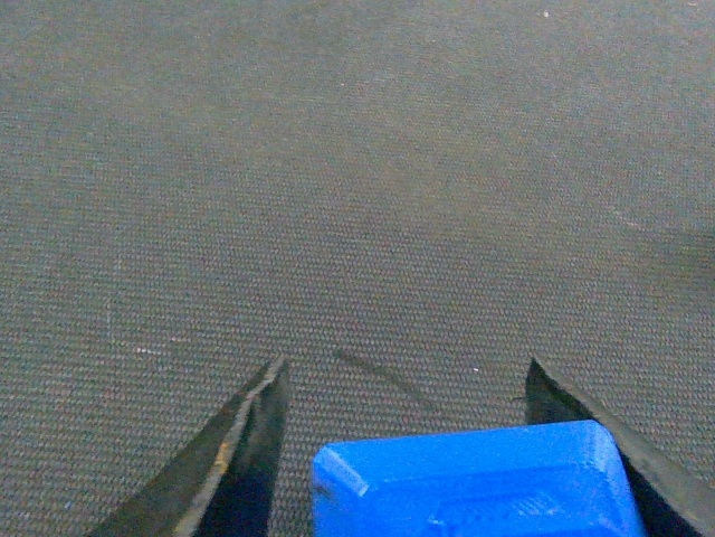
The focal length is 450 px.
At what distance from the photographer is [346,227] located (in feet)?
0.565

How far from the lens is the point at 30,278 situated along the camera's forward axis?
15.3 cm

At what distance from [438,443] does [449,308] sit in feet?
0.303

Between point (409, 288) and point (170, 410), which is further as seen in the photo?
point (409, 288)

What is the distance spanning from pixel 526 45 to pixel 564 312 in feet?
0.571

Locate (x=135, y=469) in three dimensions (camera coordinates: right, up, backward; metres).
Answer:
(-0.063, -0.052, -0.123)

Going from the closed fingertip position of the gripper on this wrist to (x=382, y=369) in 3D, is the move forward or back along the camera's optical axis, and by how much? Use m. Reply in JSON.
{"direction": "forward", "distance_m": 0.042}

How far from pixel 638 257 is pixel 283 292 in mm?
134

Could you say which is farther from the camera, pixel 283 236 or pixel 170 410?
pixel 283 236

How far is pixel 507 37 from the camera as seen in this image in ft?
0.841

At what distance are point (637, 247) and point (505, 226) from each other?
0.169ft

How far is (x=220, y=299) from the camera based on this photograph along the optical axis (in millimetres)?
153

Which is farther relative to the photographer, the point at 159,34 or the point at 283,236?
the point at 159,34

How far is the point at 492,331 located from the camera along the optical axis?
0.151m

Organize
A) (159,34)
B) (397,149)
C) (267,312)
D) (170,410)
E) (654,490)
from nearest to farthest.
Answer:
(654,490) < (170,410) < (267,312) < (397,149) < (159,34)

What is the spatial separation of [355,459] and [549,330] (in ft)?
0.361

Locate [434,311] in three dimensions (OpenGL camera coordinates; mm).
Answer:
(23, -11, -154)

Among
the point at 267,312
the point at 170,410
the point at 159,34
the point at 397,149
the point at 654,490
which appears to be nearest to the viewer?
the point at 654,490

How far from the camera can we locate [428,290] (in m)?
0.159

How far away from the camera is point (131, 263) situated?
6.25 inches

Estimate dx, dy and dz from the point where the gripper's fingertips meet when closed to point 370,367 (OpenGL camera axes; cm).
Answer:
(-0.8, -0.5, -4.2)

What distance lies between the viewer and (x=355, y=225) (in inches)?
6.82

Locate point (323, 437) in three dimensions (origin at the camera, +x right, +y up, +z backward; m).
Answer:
(-0.013, -0.045, -0.130)

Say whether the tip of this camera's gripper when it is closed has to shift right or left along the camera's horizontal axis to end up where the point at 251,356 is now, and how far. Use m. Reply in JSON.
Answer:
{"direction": "left", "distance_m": 0.045}

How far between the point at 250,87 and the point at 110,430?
0.530 ft

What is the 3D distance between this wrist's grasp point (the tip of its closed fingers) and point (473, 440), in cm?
3.5

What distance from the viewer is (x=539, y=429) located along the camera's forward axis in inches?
2.64
